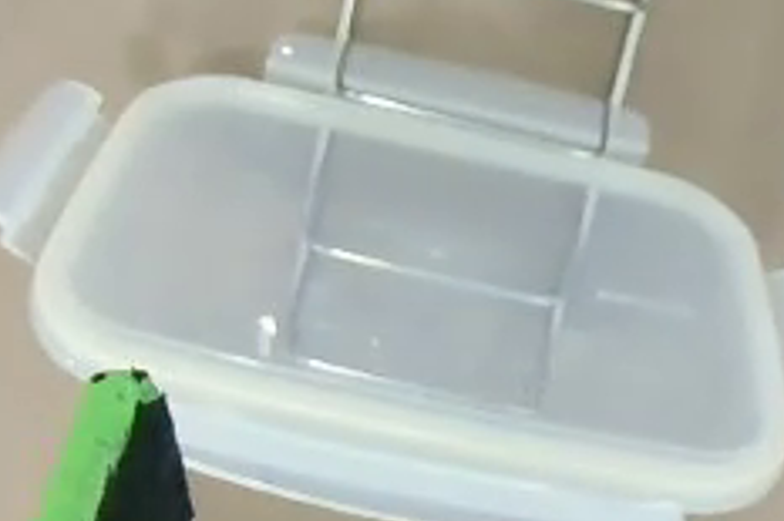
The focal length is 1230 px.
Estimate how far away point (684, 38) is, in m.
0.397
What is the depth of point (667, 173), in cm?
40.6
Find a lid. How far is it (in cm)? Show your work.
Pixel: (344, 273)
Opposite edges: (59, 222), (783, 377)
Apparent size = sqrt((783 - 59)**2 + (377 - 222)**2) = 740 px
True size ~ 18.5 cm
Distance = focal length * true size / apparent size = 1230 * 18.5 / 740 = 30.8 cm
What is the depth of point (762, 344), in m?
0.315
